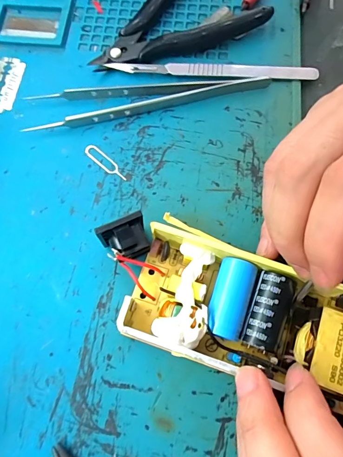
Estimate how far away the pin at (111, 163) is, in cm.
20.0
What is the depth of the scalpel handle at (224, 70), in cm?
21.5
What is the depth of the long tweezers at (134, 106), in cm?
20.9
